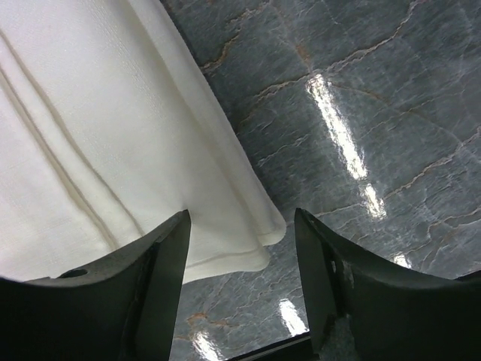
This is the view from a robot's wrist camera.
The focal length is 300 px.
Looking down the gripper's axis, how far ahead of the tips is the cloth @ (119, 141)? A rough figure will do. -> Approximately 3 cm.
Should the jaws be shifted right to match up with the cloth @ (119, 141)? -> No.
